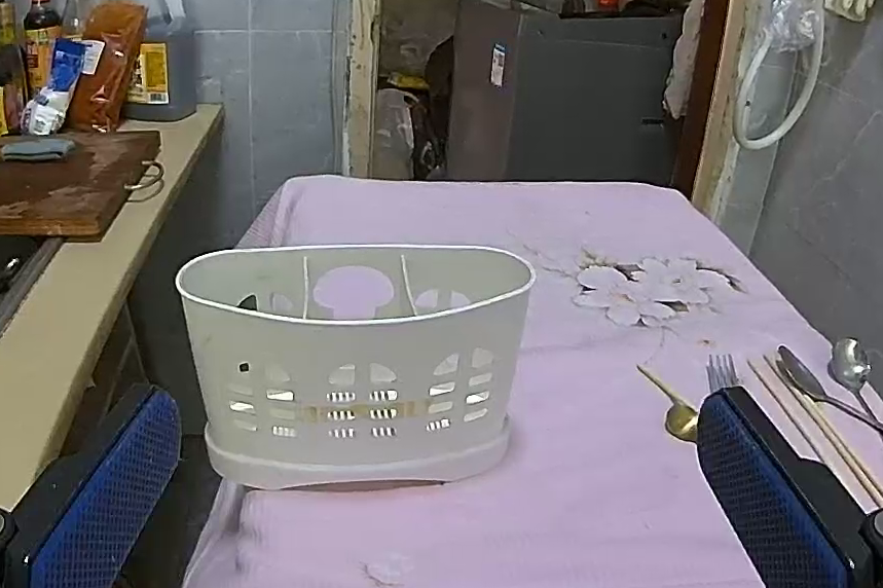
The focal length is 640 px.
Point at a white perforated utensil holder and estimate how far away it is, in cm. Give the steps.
Pixel: (395, 383)
Opposite edges: (198, 371), (516, 356)
Size in pixels = √((516 − 198)² + (371 − 356)²) = 318 px
Physical size ≈ 17.3 cm
Depth = focal length × physical size ÷ size in pixels = 640 × 17.3 ÷ 318 = 34.8 cm
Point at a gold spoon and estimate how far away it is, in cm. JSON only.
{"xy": [681, 420], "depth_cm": 40.0}
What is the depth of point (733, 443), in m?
0.094
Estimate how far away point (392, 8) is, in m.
2.163
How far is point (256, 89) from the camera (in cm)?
99.1
